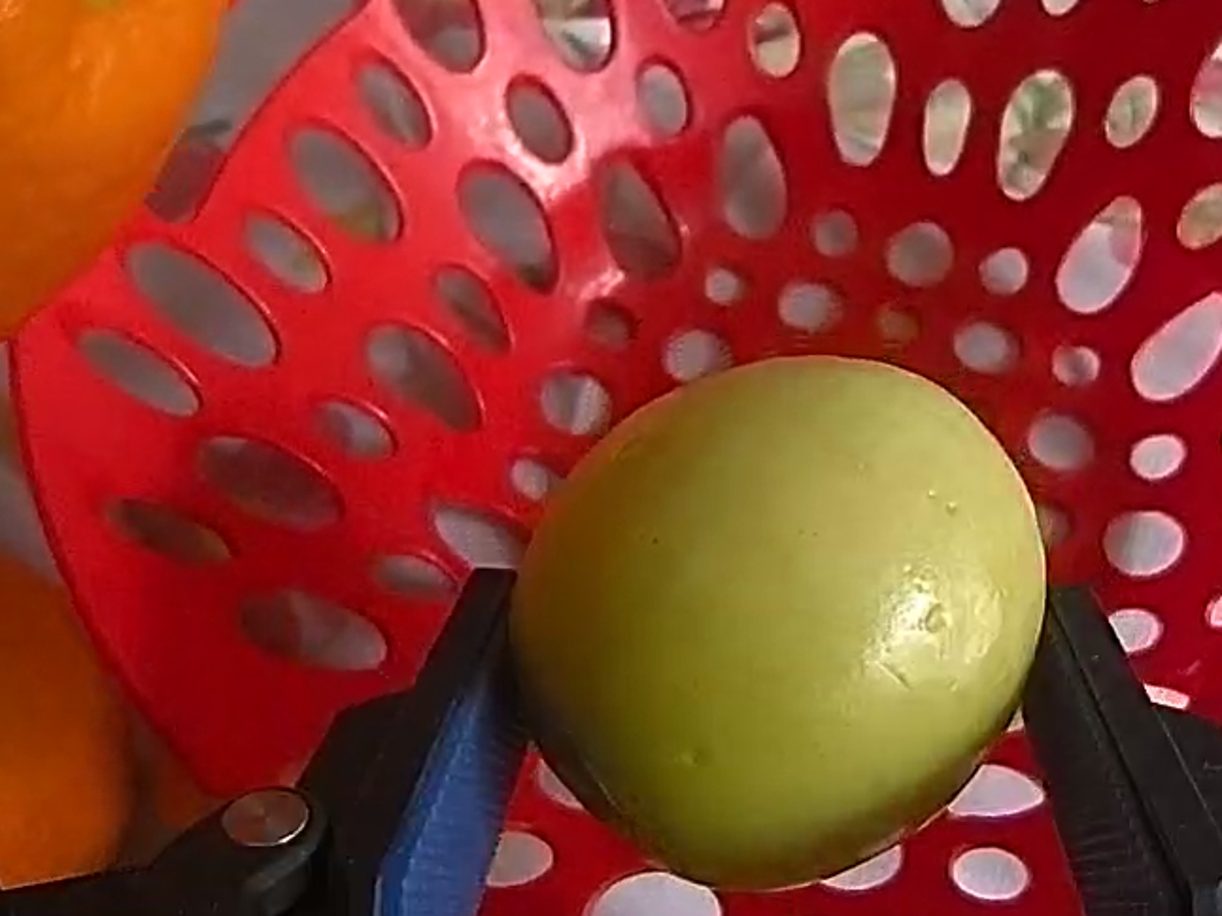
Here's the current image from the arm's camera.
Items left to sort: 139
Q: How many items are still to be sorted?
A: 139 items
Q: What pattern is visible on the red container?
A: It is perforated with many rounded and oval holes.
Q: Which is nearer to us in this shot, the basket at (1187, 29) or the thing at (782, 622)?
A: The thing at (782, 622)
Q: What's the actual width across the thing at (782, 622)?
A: 47 mm
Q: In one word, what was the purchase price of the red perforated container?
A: Unknown
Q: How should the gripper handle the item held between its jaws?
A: Gently, with light, steady pressure.
